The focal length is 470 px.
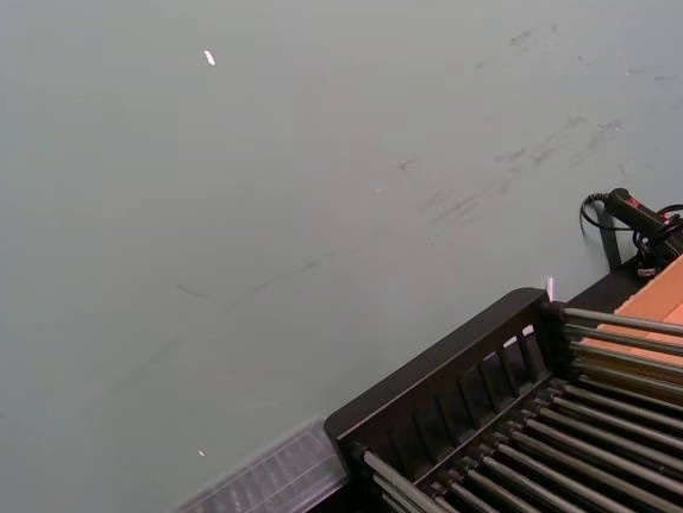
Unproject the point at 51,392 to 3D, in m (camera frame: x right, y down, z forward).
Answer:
(-0.211, 0.099, 0.335)

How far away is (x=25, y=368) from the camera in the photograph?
328 mm

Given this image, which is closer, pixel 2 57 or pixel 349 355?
pixel 2 57

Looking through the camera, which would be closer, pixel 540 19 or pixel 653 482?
pixel 653 482

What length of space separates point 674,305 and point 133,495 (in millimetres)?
502

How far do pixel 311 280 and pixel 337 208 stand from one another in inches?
2.61

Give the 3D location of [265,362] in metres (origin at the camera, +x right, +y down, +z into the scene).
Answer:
(-0.064, 0.090, 0.400)

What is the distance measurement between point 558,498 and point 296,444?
0.681ft

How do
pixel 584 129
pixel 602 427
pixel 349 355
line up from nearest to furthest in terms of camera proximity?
1. pixel 602 427
2. pixel 349 355
3. pixel 584 129

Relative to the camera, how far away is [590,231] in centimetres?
54.5

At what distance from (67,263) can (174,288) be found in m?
0.076

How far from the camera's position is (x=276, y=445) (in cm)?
40.7

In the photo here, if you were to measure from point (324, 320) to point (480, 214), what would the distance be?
0.193 meters

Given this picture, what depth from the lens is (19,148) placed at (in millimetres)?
317

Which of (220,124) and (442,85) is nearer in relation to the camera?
(220,124)

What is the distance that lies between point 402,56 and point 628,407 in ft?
1.107

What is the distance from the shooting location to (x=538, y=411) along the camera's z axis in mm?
378

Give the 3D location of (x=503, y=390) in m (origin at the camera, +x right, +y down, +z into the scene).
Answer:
(0.136, 0.113, 0.394)

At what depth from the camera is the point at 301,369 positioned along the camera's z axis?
0.414 meters

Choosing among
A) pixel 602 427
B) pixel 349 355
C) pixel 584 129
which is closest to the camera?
pixel 602 427

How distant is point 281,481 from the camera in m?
0.369

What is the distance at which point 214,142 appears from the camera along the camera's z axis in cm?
36.8

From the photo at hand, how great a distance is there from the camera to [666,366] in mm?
320
